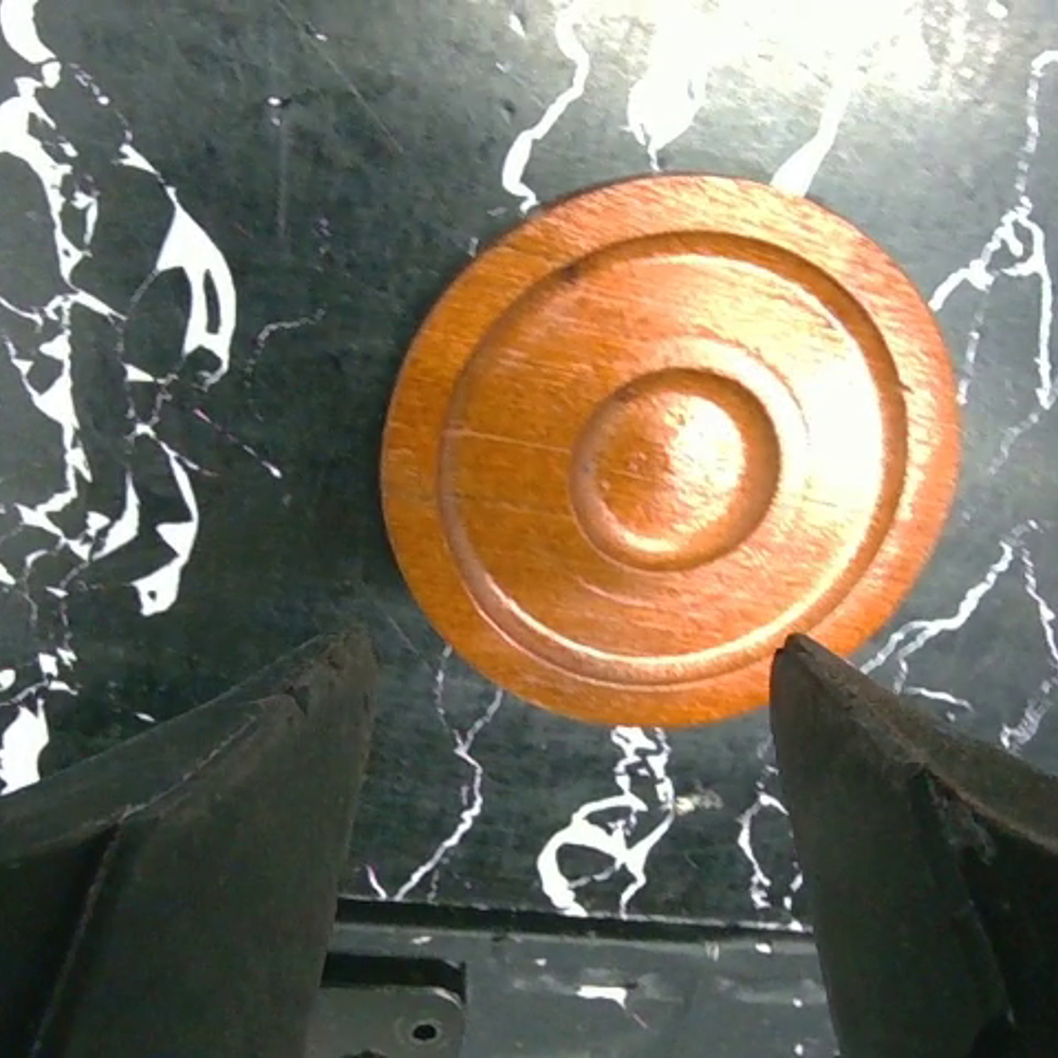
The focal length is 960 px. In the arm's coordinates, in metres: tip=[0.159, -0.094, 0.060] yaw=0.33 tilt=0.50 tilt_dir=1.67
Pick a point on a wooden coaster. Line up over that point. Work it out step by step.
Wooden coaster: at (666, 461)
Going straight down, the gripper lands at: (545, 553)
Offset right in the image ≈ 0.024 m
Offset up in the image ≈ 0.017 m
Image right, in the arm's axes = (cos(yaw), sin(yaw)) = (cos(0.33), sin(0.33)) = (0.946, 0.324)
Image up, in the arm's axes = (-sin(yaw), cos(yaw)) = (-0.324, 0.946)
Move = offset right * image right + offset up * image up = 0.024 * (0.946, 0.324) + 0.017 * (-0.324, 0.946) = (0.017, 0.024) m
New position = tip + move = (0.159, -0.094) + (0.017, 0.024) = (0.176, -0.070) m
Distance to move = sqrt(0.017^2 + 0.024^2) = 0.029 m
Lined up before moving (within 0.02 m)? 0.029 >= 0.02, so no
